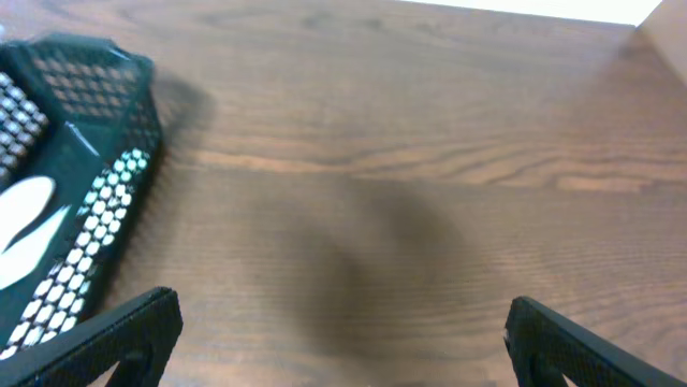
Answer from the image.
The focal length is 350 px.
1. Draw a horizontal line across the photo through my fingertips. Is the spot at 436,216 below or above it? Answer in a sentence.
The spot at 436,216 appears above the fingertips in the photo.
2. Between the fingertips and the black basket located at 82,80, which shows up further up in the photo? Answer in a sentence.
The black basket located at 82,80 is further up in the photo.
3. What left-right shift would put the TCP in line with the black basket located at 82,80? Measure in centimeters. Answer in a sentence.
Seen from the wrist camera, the black basket located at 82,80 is offset from the fingertips by 22.7 centimeters left.
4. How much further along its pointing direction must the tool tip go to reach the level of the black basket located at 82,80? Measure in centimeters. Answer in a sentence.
The approach-axis offset between the TCP and the black basket located at 82,80 is 24.1 centimeters.
